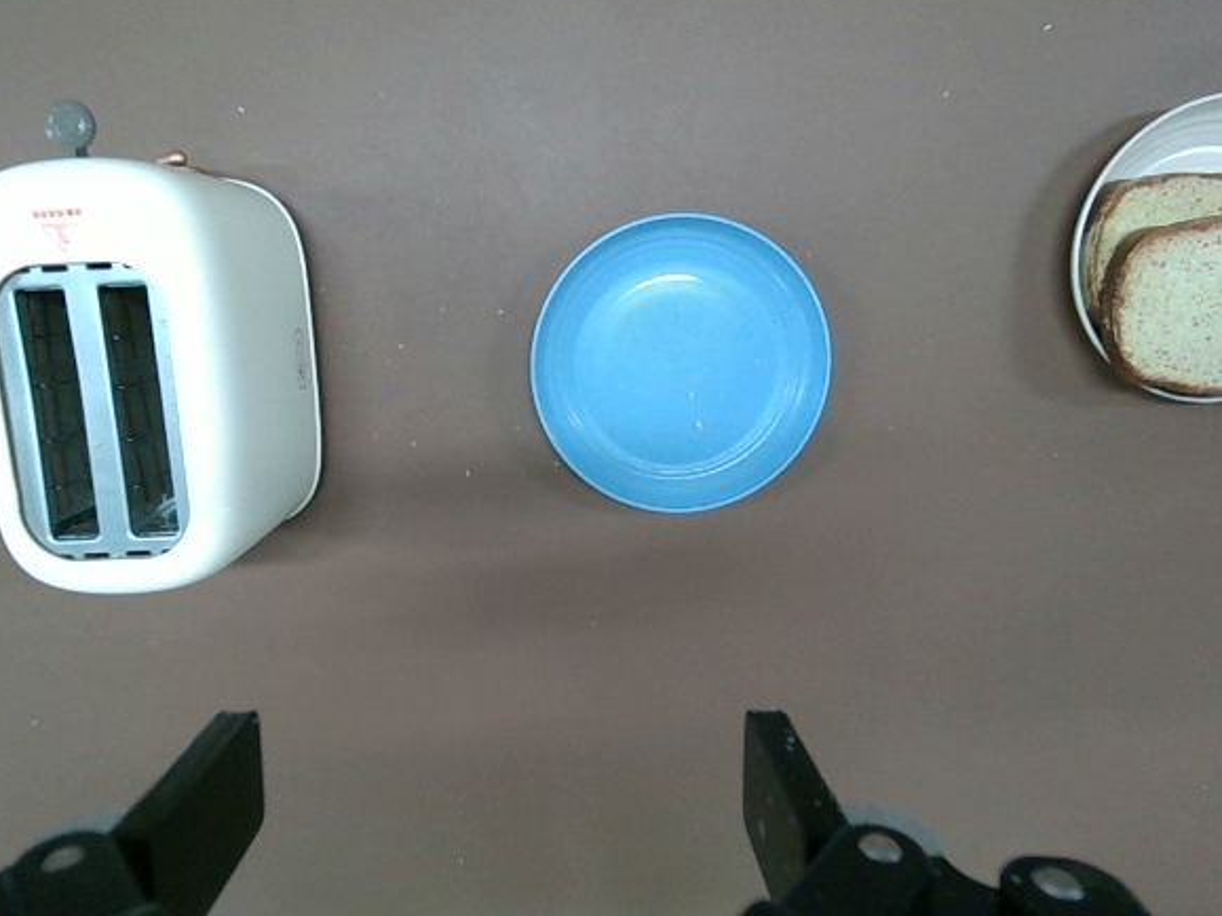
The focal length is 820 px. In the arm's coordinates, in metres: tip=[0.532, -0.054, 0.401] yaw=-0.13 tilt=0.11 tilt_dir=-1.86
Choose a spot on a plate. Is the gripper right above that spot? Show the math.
Plate: at (680, 340)
Going straight down, the gripper lands at: (552, 395)
Offset right in the picture ≈ 0.087 m
Offset up in the picture ≈ 0.034 m
Picture right, in the arm's axes = (cos(yaw), sin(yaw)) = (cos(-0.13), sin(-0.13)) = (0.992, -0.130)
Picture up, in the arm's axes = (-sin(yaw), cos(yaw)) = (0.130, 0.992)
Move = offset right * picture right + offset up * picture up = 0.087 * (0.992, -0.130) + 0.034 * (0.130, 0.992) = (0.091, 0.022) m
New position = tip + move = (0.532, -0.054) + (0.091, 0.022) = (0.623, -0.032) m
Length of the move = sqrt(0.091^2 + 0.022^2) = 0.094 m
Lined up (within 0.02 m)? 0.094 >= 0.02, so no
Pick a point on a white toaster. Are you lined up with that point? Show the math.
White toaster: at (136, 294)
Going straight down, the gripper lands at: (552, 395)
Offset right in the picture ≈ -0.209 m
Offset up in the picture ≈ 0.078 m
Picture right, in the arm's axes = (cos(yaw), sin(yaw)) = (cos(-0.13), sin(-0.13)) = (0.992, -0.130)
Picture up, in the arm's axes = (-sin(yaw), cos(yaw)) = (0.130, 0.992)
Move = offset right * picture right + offset up * picture up = -0.209 * (0.992, -0.130) + 0.078 * (0.130, 0.992) = (-0.197, 0.105) m
New position = tip + move = (0.532, -0.054) + (-0.197, 0.105) = (0.335, 0.051) m
Length of the move = sqrt((-0.197)^2 + 0.105^2) = 0.223 m
Lined up (within 0.02 m)? 0.223 >= 0.02, so no
